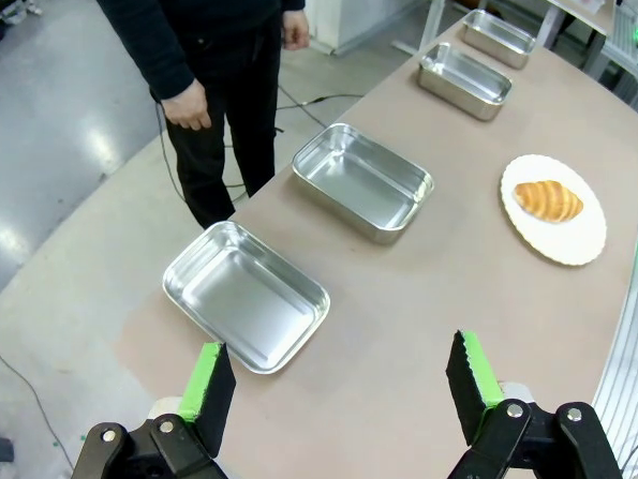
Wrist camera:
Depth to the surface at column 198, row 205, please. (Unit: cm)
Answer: 125.5 cm
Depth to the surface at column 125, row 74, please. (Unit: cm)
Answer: 206.0 cm
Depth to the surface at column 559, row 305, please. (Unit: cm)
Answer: 50.9 cm
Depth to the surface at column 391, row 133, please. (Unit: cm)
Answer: 65.6 cm
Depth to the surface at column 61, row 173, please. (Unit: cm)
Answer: 169.8 cm
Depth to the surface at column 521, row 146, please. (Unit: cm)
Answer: 66.6 cm
